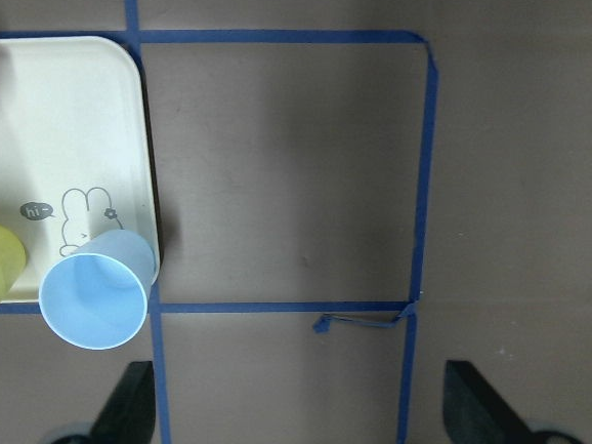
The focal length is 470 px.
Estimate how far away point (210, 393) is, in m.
0.464
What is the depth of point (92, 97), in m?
0.385
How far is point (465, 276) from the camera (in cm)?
43.7
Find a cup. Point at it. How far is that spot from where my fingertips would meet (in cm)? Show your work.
Where the fingertips would meet: pixel (303, 370), depth: about 16.0 cm
Cup: pixel (94, 294), depth: about 40.0 cm
Ahead = object depth - fingertip depth = 40.0 - 16.0 = 24.0 cm
Right of the fingertips: about -15.7 cm
Down from the fingertips: about 2.2 cm
Distance = sqrt(ahead^2 + right^2 + down^2) = sqrt(24.0^2 + (-15.7)^2 + 2.2^2) = 28.8 cm
